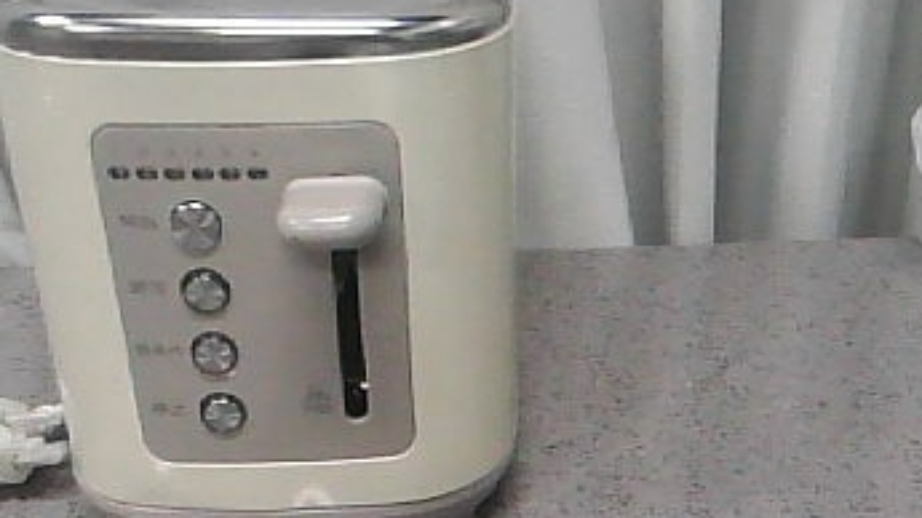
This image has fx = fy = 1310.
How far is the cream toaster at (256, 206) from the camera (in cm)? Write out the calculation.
Physical size: about 14.0 cm
Edges: (23, 211), (512, 202)
Apparent size = sqrt((512 - 23)^2 + (211 - 202)^2) = 489 px
Depth = focal length * physical size / apparent size = 1310 * 14.0 / 489 = 37.5 cm
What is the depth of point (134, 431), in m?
0.41
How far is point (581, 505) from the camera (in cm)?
46.9
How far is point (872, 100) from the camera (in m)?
0.67
